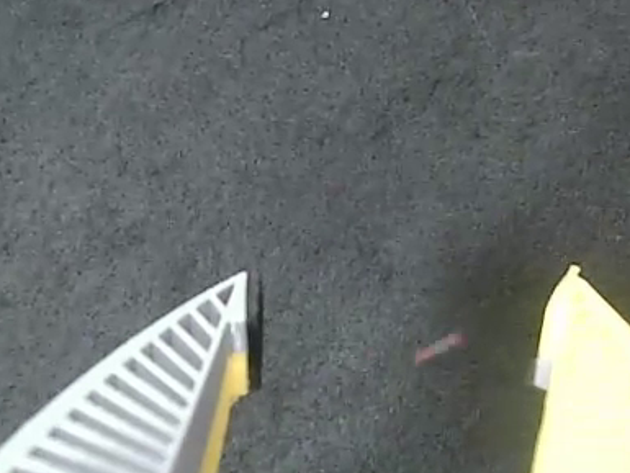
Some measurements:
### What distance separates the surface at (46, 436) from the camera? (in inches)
3.6 in

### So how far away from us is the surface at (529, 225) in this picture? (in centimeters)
19.3 cm

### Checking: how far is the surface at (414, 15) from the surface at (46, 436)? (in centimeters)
14.2 cm

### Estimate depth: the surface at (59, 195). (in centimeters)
20.5 cm

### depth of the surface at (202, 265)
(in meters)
0.202 m

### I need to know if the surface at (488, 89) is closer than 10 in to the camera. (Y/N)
Y

